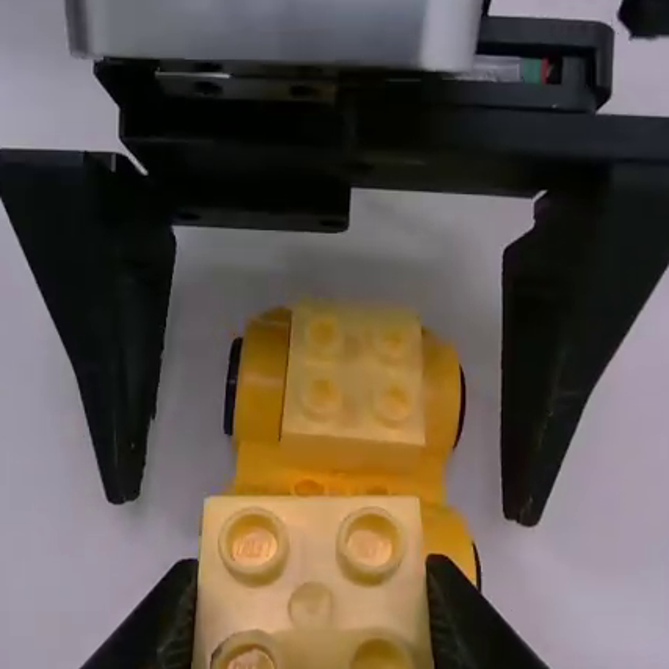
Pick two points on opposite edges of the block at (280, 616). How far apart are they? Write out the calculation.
Physical span ≈ 3.2 cm
Edge pixels: (196, 616), (426, 616)
Apparent span = 426 - 196 = 230 px
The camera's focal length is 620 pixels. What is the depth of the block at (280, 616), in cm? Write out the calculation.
Depth = focal length * physical span / apparent span = 620 * 3.2 / 230 = 8.6 cm
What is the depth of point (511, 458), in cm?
14.5
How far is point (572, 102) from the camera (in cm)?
11.4
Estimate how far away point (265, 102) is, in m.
0.123
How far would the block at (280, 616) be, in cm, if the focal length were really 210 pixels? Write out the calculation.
Depth = focal length * physical span / apparent span = 210 * 3.2 / 230 = 2.9 cm
